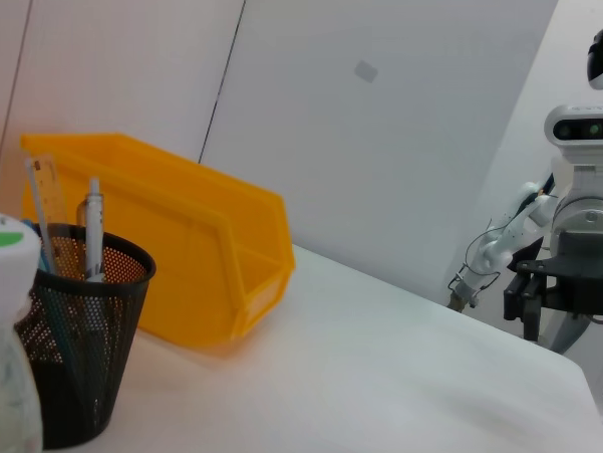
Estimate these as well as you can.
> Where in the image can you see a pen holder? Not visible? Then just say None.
[82, 338]
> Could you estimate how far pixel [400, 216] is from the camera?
roughly 858 mm
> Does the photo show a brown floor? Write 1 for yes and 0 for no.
0
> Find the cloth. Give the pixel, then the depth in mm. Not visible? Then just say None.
None
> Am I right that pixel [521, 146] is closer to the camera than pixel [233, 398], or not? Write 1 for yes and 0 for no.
0
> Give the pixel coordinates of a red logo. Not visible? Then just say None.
None
